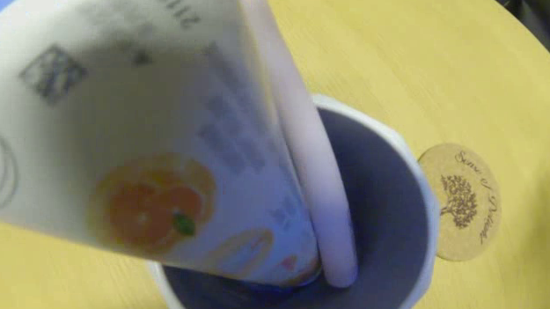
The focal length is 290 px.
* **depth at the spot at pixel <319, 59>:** 0.23 metres
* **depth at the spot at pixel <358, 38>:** 0.24 metres
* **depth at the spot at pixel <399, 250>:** 0.08 metres
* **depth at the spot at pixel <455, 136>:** 0.21 metres
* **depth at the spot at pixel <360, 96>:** 0.22 metres
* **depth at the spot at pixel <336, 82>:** 0.22 metres
